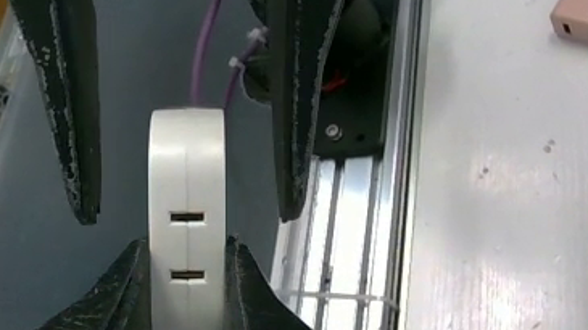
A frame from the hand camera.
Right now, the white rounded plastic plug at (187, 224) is 1.4 cm from the gripper tips.
